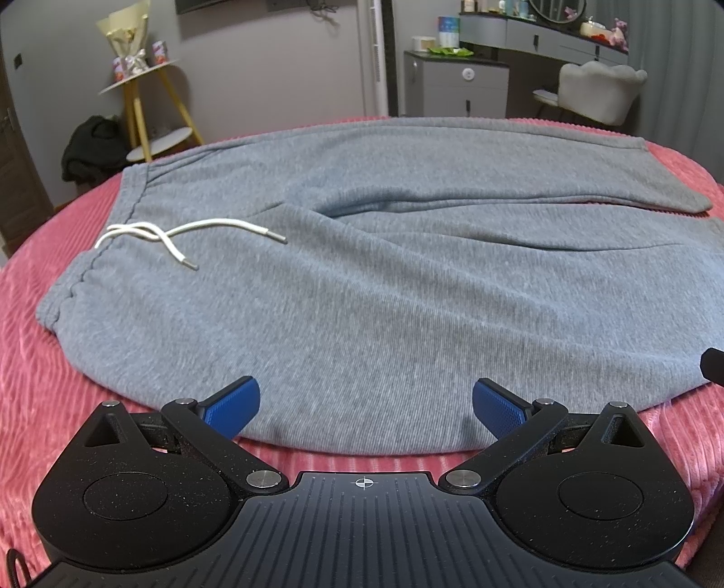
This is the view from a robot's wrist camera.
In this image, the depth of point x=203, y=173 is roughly 0.43 m.
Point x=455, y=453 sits 0.17 m from the camera.
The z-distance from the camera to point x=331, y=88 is 1.53 m.
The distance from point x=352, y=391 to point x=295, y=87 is 1.78 m.
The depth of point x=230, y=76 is 1.39 m.
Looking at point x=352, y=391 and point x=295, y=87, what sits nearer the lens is point x=352, y=391.
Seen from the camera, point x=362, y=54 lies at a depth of 1.41 m.
